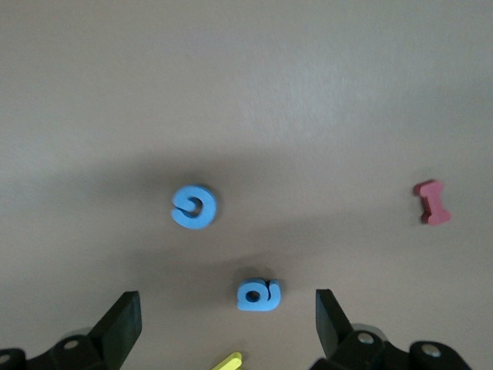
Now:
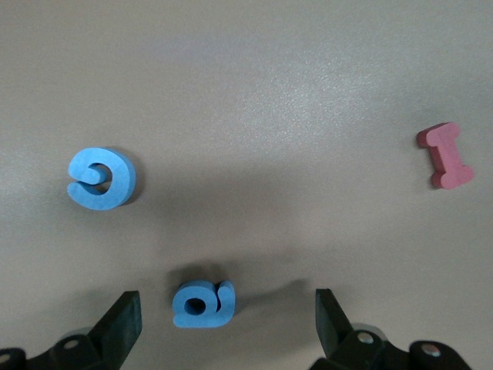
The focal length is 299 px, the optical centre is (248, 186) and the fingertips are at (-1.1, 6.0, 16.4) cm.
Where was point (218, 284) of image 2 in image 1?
[269, 282]
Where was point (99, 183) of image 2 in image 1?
[193, 210]
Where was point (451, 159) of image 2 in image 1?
[436, 206]
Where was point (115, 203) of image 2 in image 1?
[203, 225]
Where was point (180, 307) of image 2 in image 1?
[242, 297]
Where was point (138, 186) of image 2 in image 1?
[218, 212]
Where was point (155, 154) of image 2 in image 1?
[232, 193]
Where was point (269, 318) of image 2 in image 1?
[303, 306]
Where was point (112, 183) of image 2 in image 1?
[203, 211]
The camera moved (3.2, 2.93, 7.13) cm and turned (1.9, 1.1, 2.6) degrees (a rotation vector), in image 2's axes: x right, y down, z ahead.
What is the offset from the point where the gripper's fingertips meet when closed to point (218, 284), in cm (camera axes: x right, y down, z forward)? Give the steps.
In image 1: (269, 282)
Lens distortion: small
Corrected for the turn = (269, 282) rotated by (-1.9, -1.1, -2.6) degrees = (268, 292)
Shift in x = 268 − 218 = 50 px
Pixels from centre = 268 − 248 = 20 px
Depth = (focal length × move right − pixels from centre × move ahead) / shift = (299 × 3.2 − 20 × 7.13) / 50 = (956.8 − 142.6) / 50 = 814.2 / 50 = 16.3 cm
Right of the camera = (x − centre x) × depth / focal length = (218 − 248) × 16.3 / 299 = -1.6 cm
Down from the camera = (y − centre y) × depth / focal length = (284 − 186) × 16.3 / 299 = 5.3 cm
From the fingertips = (right, down, depth) − fingertips = (-1.6, 5.3, 16.3) − (-1.1, 6.0, 16.4) = (-0.5, -0.7, -0.1) cm
Between the fingers? yes
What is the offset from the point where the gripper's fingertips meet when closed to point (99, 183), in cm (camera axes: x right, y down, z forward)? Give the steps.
In image 1: (193, 210)
Lens distortion: small
Corrected for the turn = (193, 210) rotated by (-1.9, -1.1, -2.6) degrees = (188, 223)
Shift in x = 188 − 99 = 89 px
Pixels from centre = 188 − 248 = -60 px
Depth = (focal length × move right − pixels from centre × move ahead) / shift = (299 × 3.2 − (-60) × 7.13) / 89 = (956.8 − (-427.8)) / 89 = 1384.6 / 89 = 15.6 cm
Right of the camera = (x − centre x) × depth / focal length = (99 − 248) × 15.6 / 299 = -7.8 cm
Down from the camera = (y − centre y) × depth / focal length = (183 − 186) × 15.6 / 299 = -0.2 cm
From the fingertips = (right, down, depth) − fingertips = (-7.8, -0.2, 15.6) − (-1.1, 6.0, 16.4) = (-6.7, -6.2, -0.8) cm
Between the fingers? no
